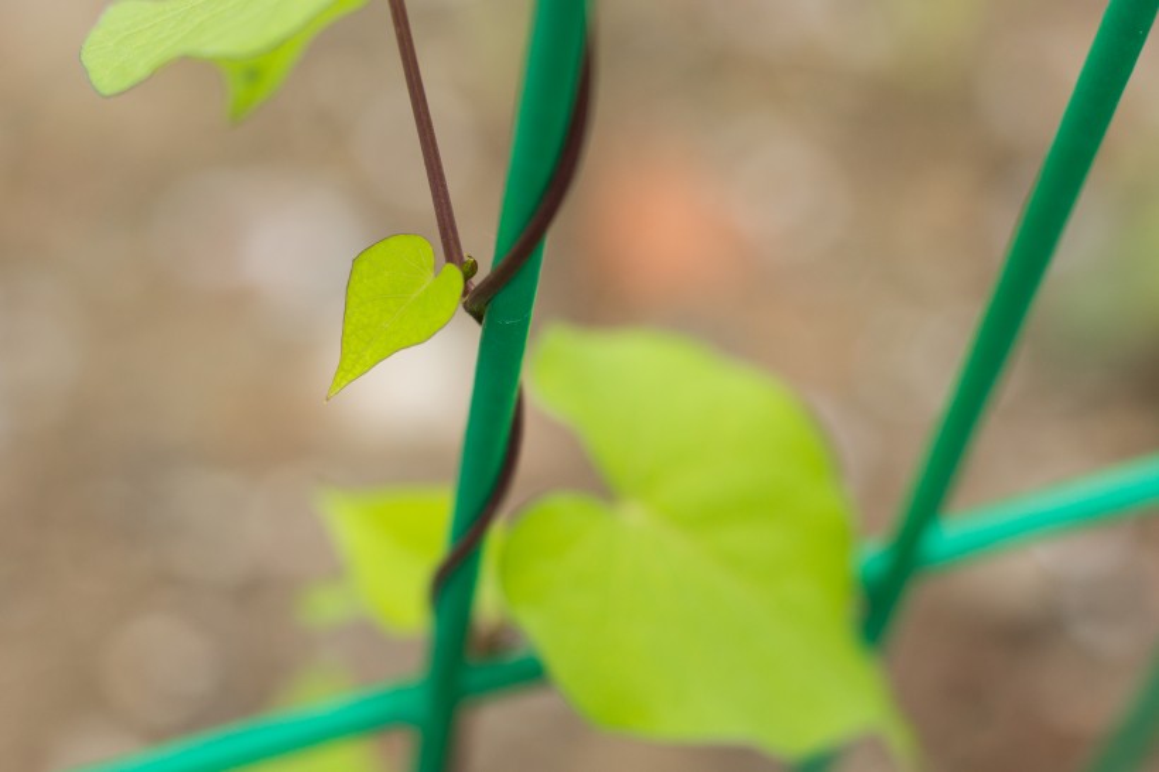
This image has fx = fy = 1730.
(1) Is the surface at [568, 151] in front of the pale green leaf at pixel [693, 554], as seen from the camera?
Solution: yes
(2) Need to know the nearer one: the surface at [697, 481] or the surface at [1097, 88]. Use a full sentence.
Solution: Looking at the surface at [697, 481] and the surface at [1097, 88], what sits nearer the lens is the surface at [1097, 88].
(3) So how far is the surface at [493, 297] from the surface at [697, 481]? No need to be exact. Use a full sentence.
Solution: The distance separating the surface at [493, 297] and the surface at [697, 481] is roughly 7 cm.
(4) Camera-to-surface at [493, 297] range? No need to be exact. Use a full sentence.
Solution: Looking through the camera, the surface at [493, 297] is about 20 cm away.
